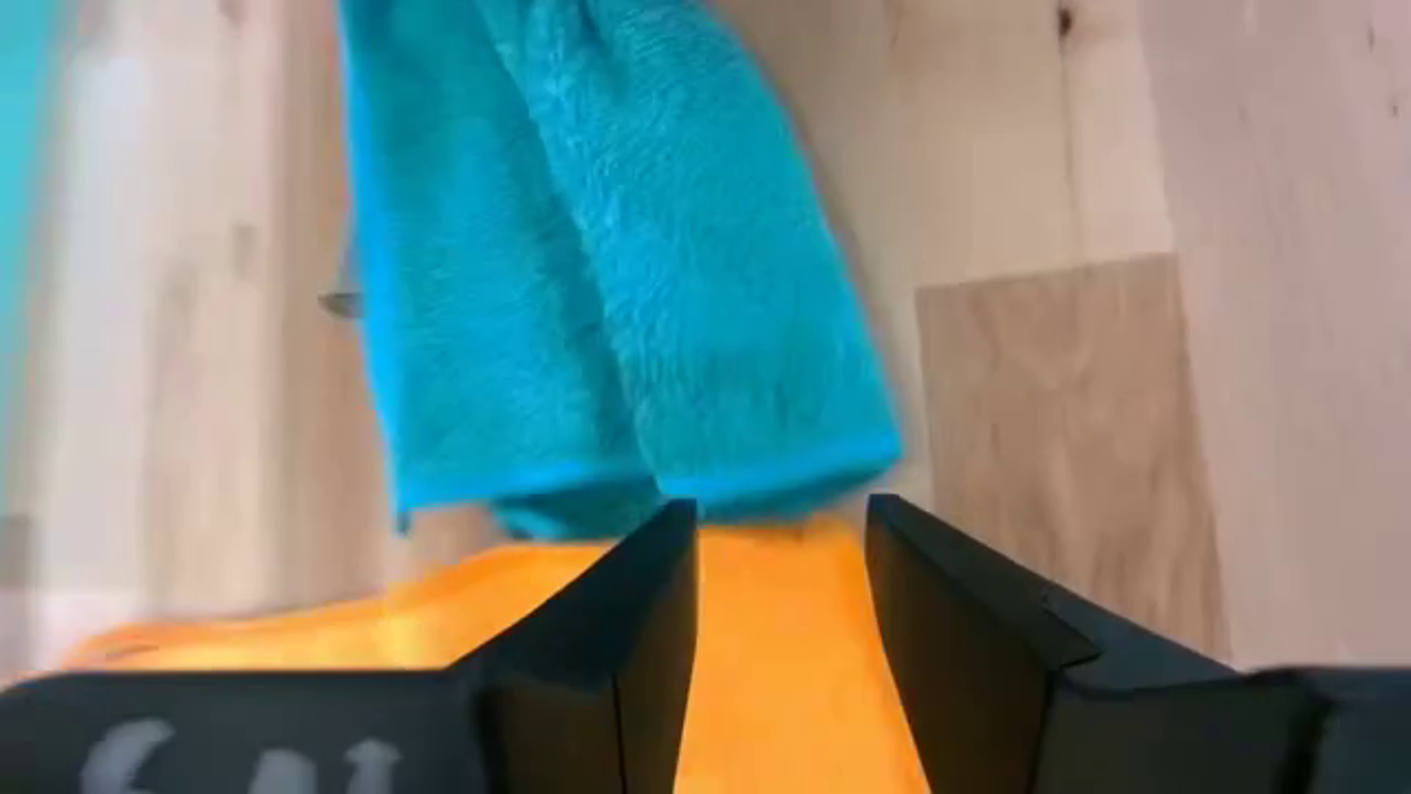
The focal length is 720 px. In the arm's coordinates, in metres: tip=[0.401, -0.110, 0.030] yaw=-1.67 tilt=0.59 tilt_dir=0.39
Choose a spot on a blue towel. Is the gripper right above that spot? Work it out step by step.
Blue towel: pixel (640, 98)
Spot straight below the gripper: (816, 527)
Offset right in the picture ≈ -0.035 m
Offset up in the picture ≈ 0.094 m
Picture right, in the arm's axes = (cos(yaw), sin(yaw)) = (cos(-1.67), sin(-1.67)) = (-0.099, -0.995)
Picture up, in the arm's axes = (-sin(yaw), cos(yaw)) = (0.995, -0.099)
Move = offset right × picture right + offset up × picture up = -0.035 × (-0.099, -0.995) + 0.094 × (0.995, -0.099) = (0.097, 0.026) m
Goal = tip + move = (0.401, -0.110) + (0.097, 0.026) = (0.498, -0.084) m
Distance to move = √(0.097² + 0.026²) = 0.100 m
Lined up (within 0.02 m)? 0.100 ≥ 0.02, so no
